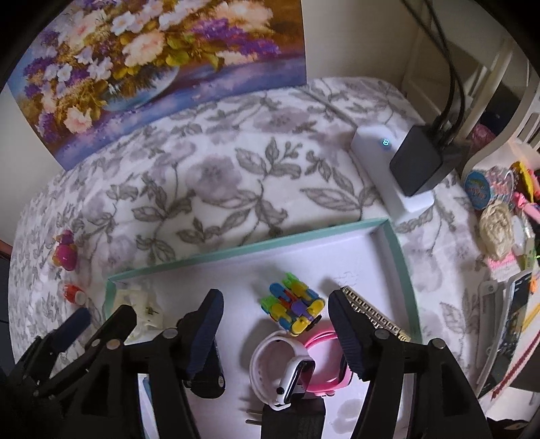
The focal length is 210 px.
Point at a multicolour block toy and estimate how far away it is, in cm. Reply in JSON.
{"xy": [293, 305], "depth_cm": 14.0}
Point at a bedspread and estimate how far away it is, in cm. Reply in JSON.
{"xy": [261, 165], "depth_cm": 22.6}
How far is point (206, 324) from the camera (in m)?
0.086
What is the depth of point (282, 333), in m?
0.149
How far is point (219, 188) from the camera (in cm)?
22.0
